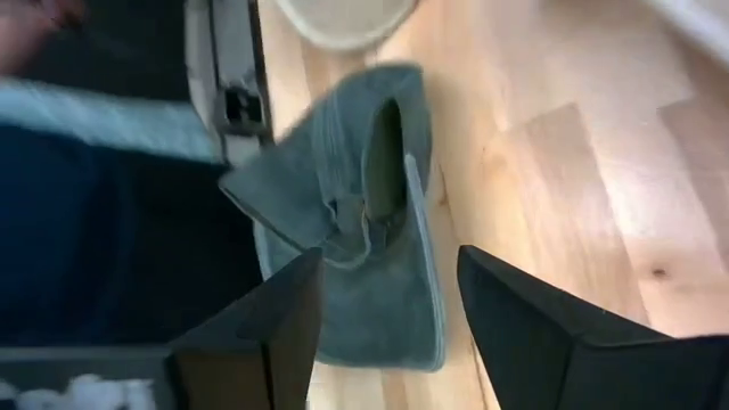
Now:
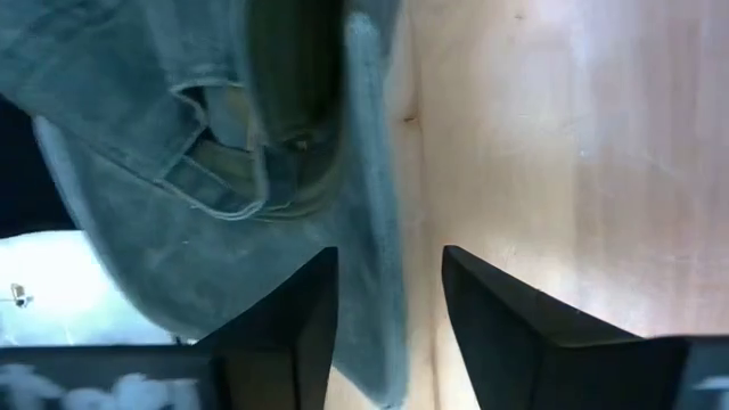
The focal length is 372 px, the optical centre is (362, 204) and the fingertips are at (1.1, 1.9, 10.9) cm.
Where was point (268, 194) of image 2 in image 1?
[370, 249]
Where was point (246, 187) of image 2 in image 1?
[357, 250]
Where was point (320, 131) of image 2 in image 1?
[398, 215]
